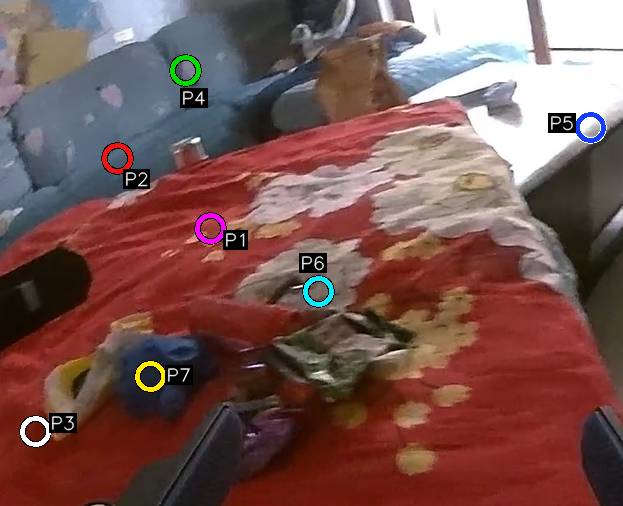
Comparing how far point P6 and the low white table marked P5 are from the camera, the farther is the low white table marked P5.
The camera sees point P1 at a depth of 536 mm.
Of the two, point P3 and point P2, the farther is point P2.
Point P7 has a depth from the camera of 304 mm.
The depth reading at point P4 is 2735 mm.
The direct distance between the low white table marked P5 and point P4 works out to 2371 mm.
